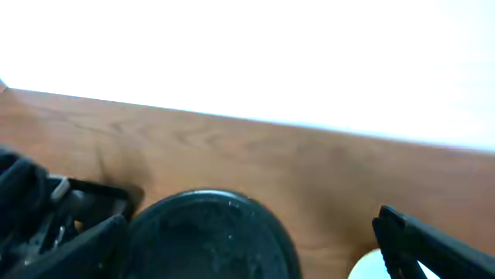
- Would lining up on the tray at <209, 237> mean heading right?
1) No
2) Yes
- 1
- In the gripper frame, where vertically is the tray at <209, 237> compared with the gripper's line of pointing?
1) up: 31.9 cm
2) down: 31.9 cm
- 2
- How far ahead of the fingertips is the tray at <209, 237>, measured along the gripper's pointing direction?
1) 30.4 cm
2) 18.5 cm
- 1
